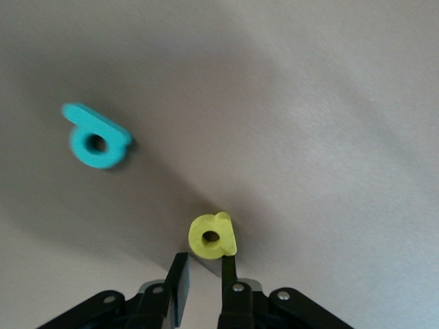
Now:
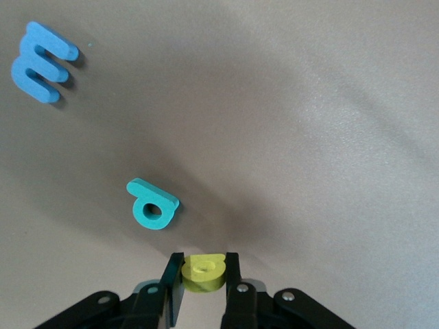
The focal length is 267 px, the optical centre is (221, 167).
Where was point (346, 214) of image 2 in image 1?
[323, 160]
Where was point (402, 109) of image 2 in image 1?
[393, 34]
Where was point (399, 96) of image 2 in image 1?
[391, 17]
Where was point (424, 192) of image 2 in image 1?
[408, 137]
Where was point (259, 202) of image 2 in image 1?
[226, 141]
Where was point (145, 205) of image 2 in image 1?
[88, 137]
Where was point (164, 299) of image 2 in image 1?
on the gripper
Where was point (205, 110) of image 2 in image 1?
[166, 19]
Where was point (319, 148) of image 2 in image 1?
[299, 77]
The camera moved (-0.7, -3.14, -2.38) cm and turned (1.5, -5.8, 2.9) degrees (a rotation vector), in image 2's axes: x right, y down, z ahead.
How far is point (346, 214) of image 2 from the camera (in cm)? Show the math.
Match in image 1: (323, 160)
Lens distortion: small
With the camera's turn undone = (323, 160) rotated by (-1.5, 5.8, -2.9) degrees = (355, 161)
Disparity in y = 161 - 214 = -53 px
Pixels from centre = 161 - 167 = -6 px
Depth = (focal length * move down - pixels from centre * move ahead) / disparity = (267 * (-3.14) - (-6) * (-2.38)) / (-53) = (-838.38 - 14.28) / (-53) = -852.66 / (-53) = 16.1 cm
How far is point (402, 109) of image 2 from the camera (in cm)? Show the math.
Match in image 1: (393, 34)
Lens distortion: small
With the camera's turn undone = (393, 34) rotated by (-1.5, 5.8, -2.9) degrees = (424, 24)
Disparity in y = 24 - 109 = -85 px
Pixels from centre = 24 - 167 = -143 px
Depth = (focal length * move down - pixels from centre * move ahead) / disparity = (267 * (-3.14) - (-143) * (-2.38)) / (-85) = (-838.38 - 340.34) / (-85) = -1178.72 / (-85) = 13.9 cm
